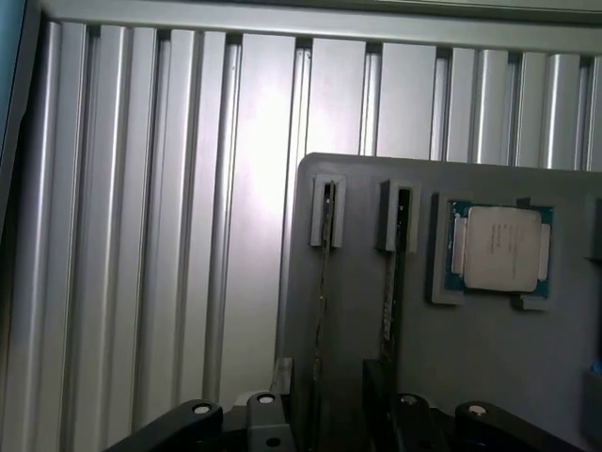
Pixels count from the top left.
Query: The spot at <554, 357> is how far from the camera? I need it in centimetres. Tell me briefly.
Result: 20 cm or so.
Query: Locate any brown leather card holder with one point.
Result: This photo doesn't show any brown leather card holder.
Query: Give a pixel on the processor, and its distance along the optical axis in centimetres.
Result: <499, 247>, 19 cm
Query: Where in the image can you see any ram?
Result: <323, 272>
